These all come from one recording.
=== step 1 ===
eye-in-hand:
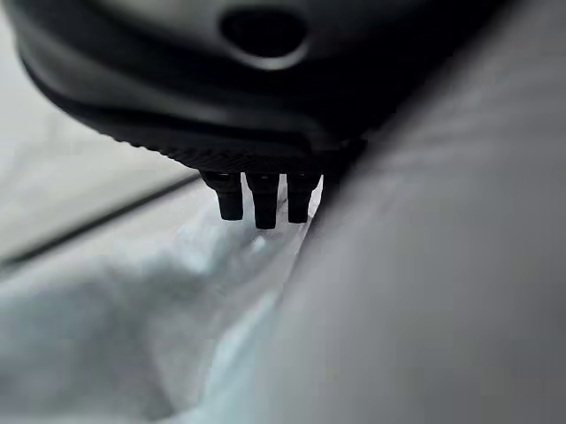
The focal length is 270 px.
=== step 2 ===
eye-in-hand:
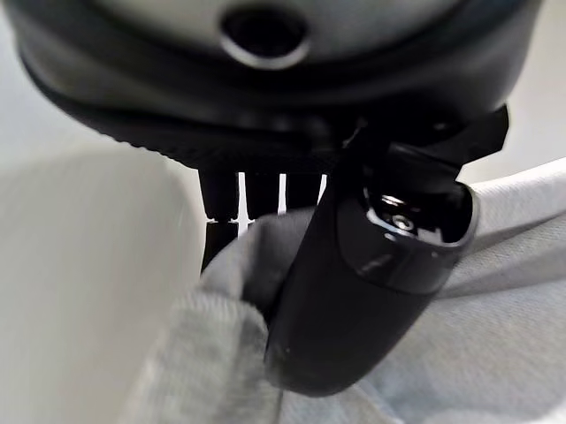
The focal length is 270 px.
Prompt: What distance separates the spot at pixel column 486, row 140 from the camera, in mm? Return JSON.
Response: {"result_mm": 62}

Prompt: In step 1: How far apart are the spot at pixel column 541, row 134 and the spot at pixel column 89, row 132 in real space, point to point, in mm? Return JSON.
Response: {"result_mm": 684}

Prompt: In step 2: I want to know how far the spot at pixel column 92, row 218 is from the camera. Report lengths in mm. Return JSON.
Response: {"result_mm": 128}

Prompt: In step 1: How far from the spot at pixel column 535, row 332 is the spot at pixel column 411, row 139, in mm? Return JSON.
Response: {"result_mm": 91}

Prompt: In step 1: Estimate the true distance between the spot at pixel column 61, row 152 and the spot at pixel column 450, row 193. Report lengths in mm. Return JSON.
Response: {"result_mm": 694}

